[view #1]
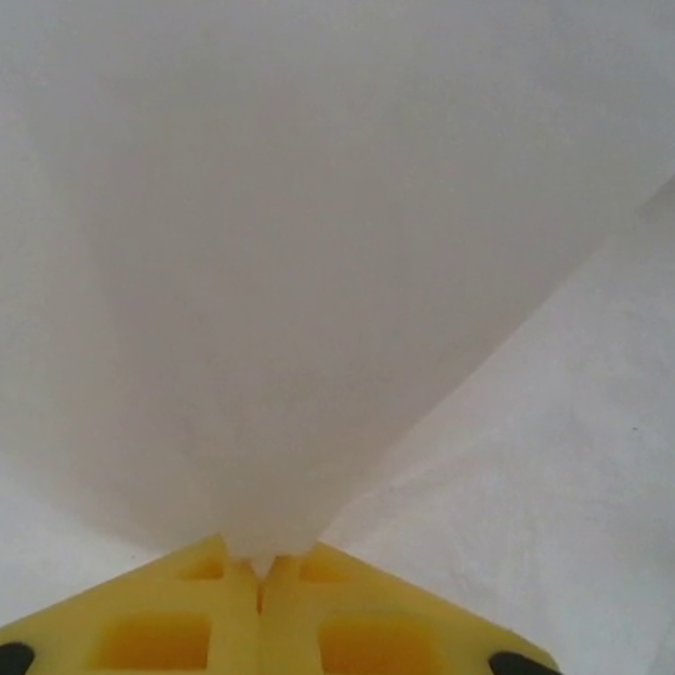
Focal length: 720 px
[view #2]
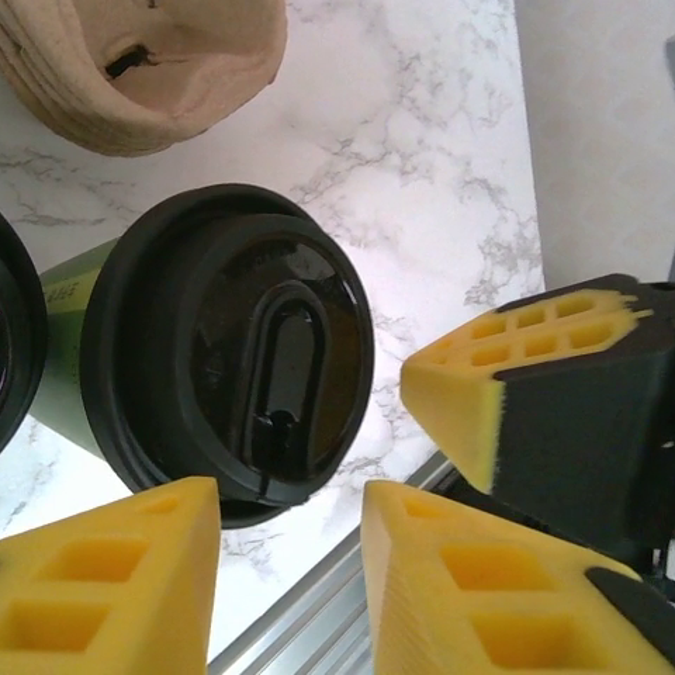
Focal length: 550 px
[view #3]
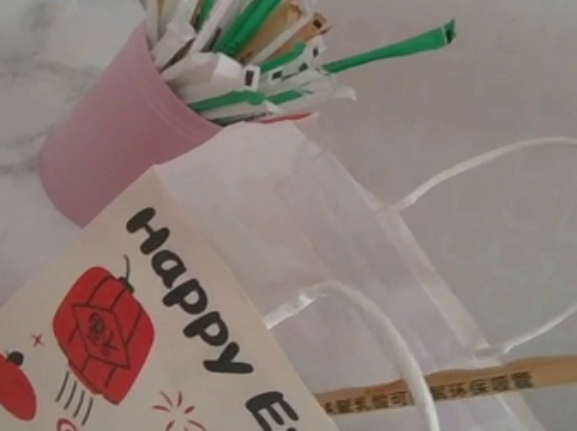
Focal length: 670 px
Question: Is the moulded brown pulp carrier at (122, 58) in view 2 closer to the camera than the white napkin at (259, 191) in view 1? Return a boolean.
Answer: false

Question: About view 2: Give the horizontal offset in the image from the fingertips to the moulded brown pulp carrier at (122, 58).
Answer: 6.5cm left

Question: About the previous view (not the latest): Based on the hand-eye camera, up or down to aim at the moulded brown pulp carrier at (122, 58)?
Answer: up

